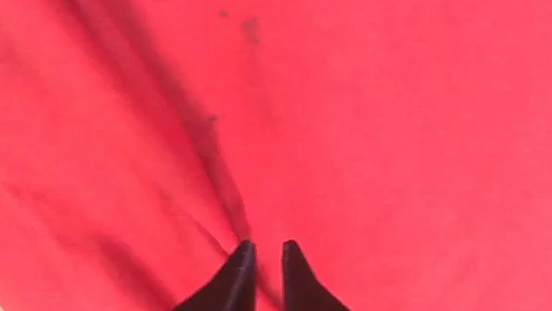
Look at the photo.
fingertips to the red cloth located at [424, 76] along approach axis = 2.4 inches.
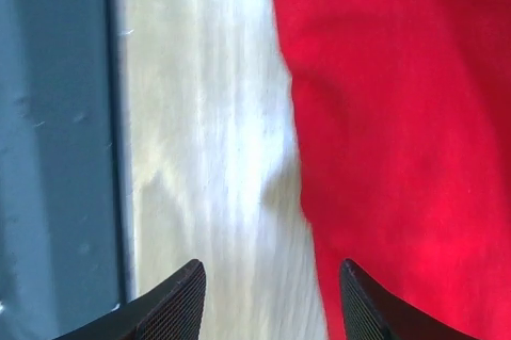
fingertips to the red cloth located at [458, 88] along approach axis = 2.0 inches.
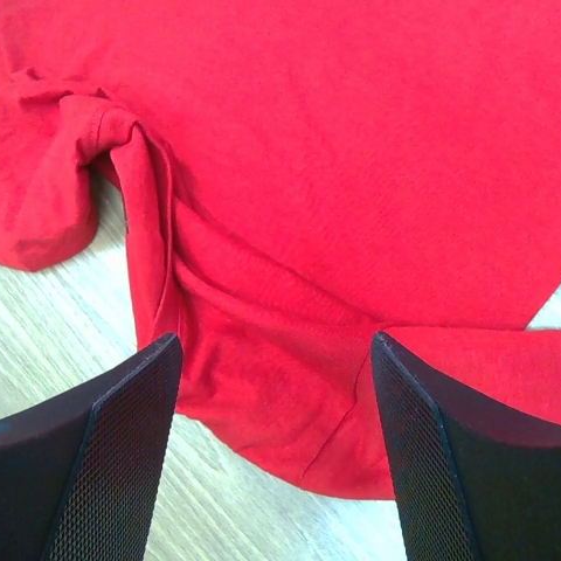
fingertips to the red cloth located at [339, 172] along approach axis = 5.7 inches.
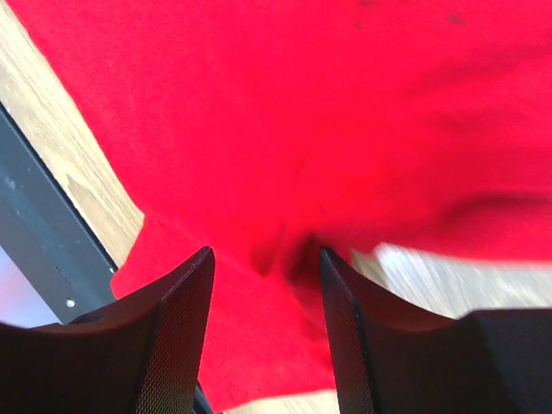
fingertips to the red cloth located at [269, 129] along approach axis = 2.5 inches.
